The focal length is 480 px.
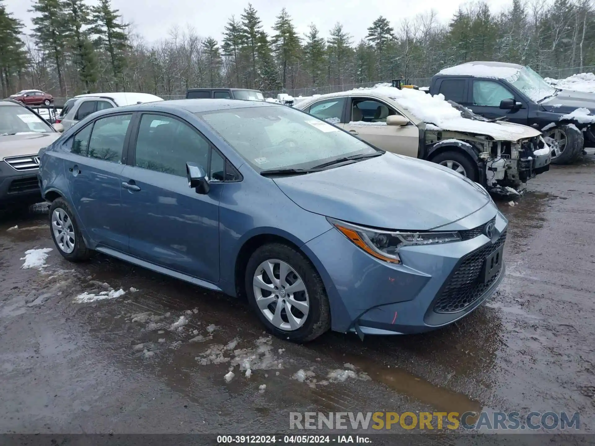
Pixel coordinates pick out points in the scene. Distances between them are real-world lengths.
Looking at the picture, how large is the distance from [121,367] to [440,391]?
6.90ft

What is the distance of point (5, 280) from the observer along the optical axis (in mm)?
4969

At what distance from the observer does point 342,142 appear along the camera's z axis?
14.2ft

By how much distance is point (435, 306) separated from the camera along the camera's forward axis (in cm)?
300

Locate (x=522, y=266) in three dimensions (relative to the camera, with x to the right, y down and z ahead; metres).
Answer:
(2.20, 0.43, 4.67)

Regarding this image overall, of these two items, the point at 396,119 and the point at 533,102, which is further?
the point at 533,102

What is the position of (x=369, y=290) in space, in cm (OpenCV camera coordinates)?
(44, 41, 293)

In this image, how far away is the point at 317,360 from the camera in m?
3.21

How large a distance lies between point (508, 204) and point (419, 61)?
50.0 meters

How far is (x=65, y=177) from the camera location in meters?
5.02

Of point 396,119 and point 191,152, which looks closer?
point 191,152

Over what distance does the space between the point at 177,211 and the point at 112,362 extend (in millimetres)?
1217

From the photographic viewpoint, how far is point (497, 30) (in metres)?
49.1

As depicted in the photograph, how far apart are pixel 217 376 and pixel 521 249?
3.68m

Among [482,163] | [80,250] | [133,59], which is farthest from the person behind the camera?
[133,59]

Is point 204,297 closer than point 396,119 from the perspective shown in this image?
Yes

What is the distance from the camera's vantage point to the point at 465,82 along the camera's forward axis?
9766 mm

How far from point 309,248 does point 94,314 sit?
217 cm

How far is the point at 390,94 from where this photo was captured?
7.90 metres

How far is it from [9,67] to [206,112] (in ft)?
183

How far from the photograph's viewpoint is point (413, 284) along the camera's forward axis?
2.88 m

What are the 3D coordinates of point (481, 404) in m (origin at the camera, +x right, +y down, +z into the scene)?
(1.05, 1.04, 2.72)

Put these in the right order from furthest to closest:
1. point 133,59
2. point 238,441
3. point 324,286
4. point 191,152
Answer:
point 133,59 > point 191,152 > point 324,286 > point 238,441
